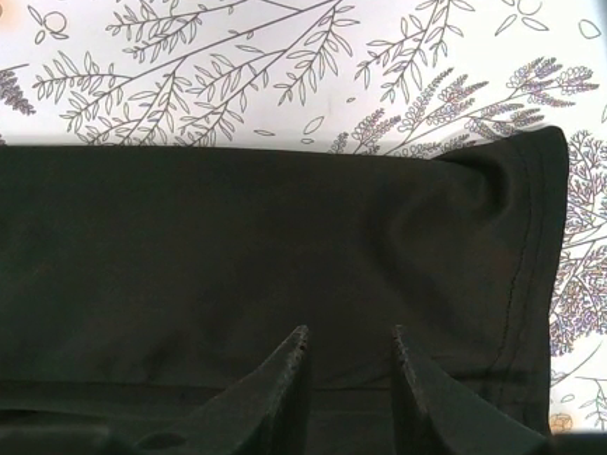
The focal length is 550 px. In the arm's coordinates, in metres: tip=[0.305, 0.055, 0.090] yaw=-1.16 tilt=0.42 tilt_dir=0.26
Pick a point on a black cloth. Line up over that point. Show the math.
Black cloth: pixel (91, 282)
Spot straight below the gripper: (340, 233)
Offset right in the picture ≈ -0.099 m
Offset up in the picture ≈ -0.019 m
Picture right, in the arm's axes = (cos(yaw), sin(yaw)) = (cos(-1.16), sin(-1.16)) = (0.399, -0.917)
Picture up, in the arm's axes = (-sin(yaw), cos(yaw)) = (0.917, 0.399)
Move = offset right * picture right + offset up * picture up = -0.099 * (0.399, -0.917) + (-0.019) * (0.917, 0.399) = (-0.057, 0.083) m
Goal = tip + move = (0.305, 0.055) + (-0.057, 0.083) = (0.248, 0.138) m
Length of the move = sqrt((-0.057)^2 + 0.083^2) = 0.101 m
Lined up already (within 0.02 m)? 0.101 >= 0.02, so no
